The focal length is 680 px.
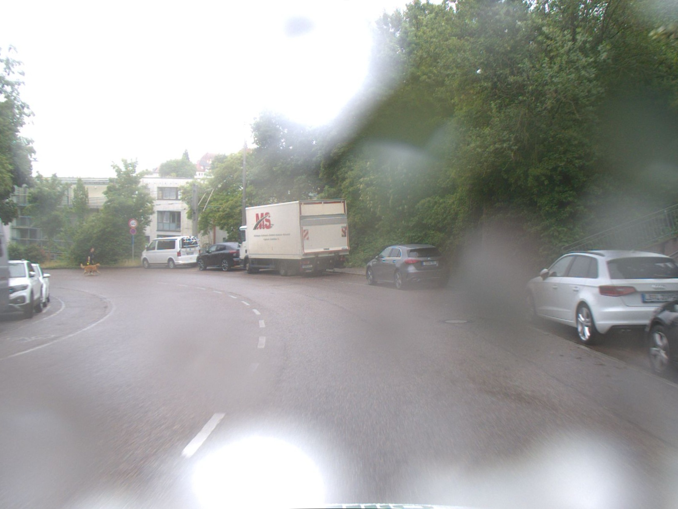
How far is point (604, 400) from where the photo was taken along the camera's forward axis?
6.80 m

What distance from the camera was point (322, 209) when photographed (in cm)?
3176

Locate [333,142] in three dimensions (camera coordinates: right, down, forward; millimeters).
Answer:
(-311, -6498, 41752)

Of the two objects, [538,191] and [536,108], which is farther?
[538,191]

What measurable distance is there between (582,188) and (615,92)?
3757 mm

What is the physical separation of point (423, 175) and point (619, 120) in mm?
7801

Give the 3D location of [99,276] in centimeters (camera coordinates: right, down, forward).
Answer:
(-1463, 126, 4194)

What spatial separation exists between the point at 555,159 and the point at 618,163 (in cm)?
225

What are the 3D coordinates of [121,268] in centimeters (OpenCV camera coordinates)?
(-1519, 91, 4792)

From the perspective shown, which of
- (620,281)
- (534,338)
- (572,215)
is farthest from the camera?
(572,215)

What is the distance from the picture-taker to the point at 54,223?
53.0m

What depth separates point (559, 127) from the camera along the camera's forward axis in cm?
2011

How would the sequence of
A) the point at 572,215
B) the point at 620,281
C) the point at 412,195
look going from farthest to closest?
the point at 412,195
the point at 572,215
the point at 620,281

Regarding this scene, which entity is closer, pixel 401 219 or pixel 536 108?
pixel 536 108

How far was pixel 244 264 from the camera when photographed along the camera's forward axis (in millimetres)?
37468

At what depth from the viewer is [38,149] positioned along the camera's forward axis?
25.9 metres

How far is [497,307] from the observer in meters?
16.0

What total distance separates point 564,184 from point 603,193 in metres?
1.21

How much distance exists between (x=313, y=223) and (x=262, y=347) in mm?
20830

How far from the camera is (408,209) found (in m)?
30.6

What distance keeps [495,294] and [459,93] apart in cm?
691

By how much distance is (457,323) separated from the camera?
13207 millimetres

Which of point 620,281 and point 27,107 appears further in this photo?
point 27,107
